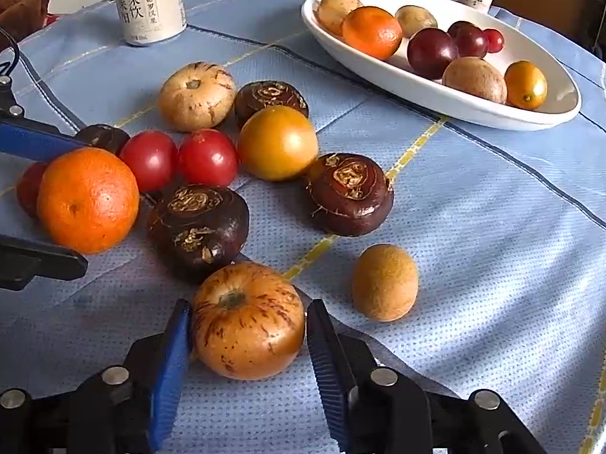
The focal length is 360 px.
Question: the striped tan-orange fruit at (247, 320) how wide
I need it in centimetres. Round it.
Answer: Probably around 4 centimetres.

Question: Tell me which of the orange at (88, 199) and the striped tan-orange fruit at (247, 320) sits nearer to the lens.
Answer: The nearer one is the striped tan-orange fruit.

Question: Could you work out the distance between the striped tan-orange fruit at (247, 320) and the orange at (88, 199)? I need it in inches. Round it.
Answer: Roughly 3 inches in a straight line.

